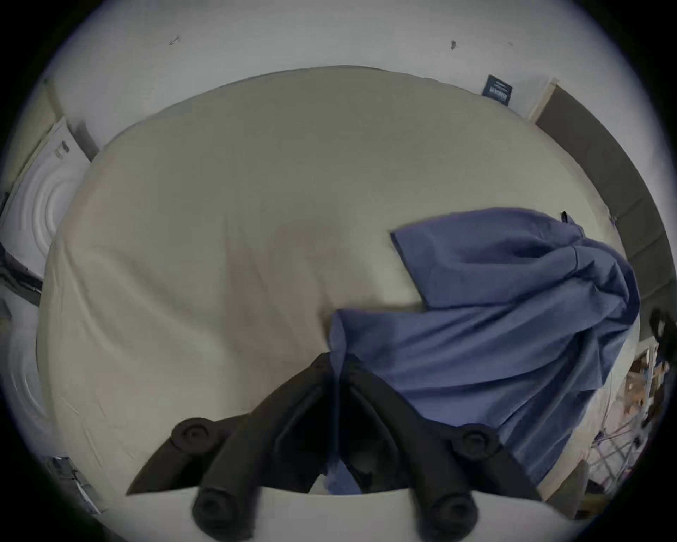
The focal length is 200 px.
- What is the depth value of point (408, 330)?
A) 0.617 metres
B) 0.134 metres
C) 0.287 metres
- B) 0.134 metres
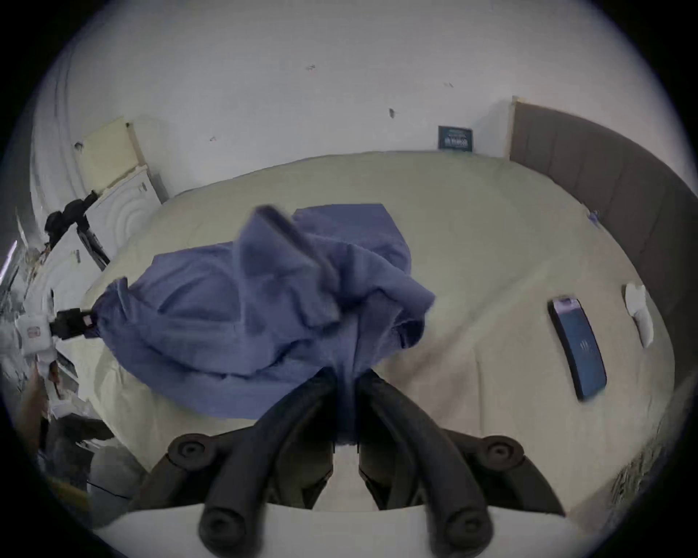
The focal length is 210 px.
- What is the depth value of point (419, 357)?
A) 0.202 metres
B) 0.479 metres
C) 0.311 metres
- A) 0.202 metres
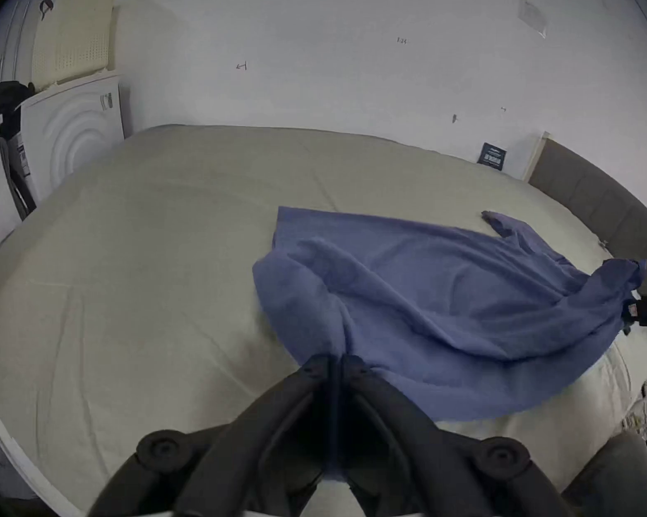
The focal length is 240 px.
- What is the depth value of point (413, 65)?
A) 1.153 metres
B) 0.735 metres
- B) 0.735 metres
